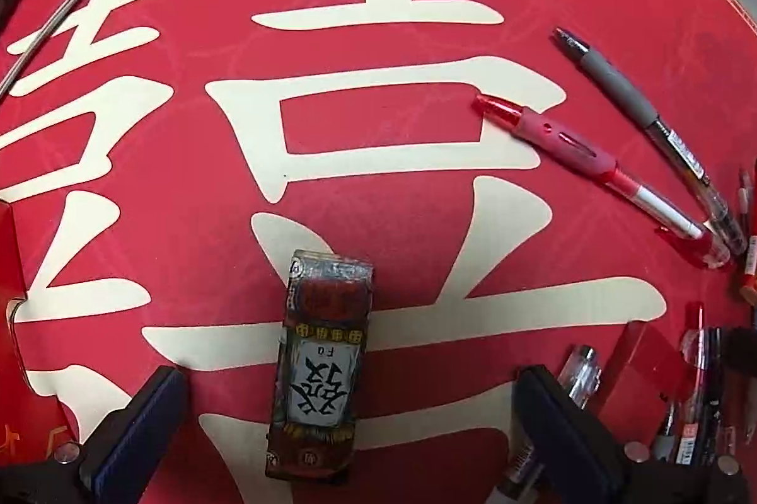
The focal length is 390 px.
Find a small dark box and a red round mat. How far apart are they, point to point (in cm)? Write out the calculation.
Small dark box: at (319, 365), depth ≈ 10.1 cm
Red round mat: at (422, 232), depth ≈ 11.6 cm
Offset across the image ≈ 4.7 cm
Depth offset = 11.6 - 10.1 = 1.5 cm
Total distance = √(offset across the image² + depth offset²) = √(4.7² + 1.5²) = 4.9 cm
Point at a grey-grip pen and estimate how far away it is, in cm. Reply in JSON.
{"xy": [626, 94], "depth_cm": 11.6}
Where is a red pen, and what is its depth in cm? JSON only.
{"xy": [593, 162], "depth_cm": 11.1}
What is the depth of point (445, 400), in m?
0.109
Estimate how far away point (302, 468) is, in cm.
9.9
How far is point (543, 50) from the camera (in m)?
0.127
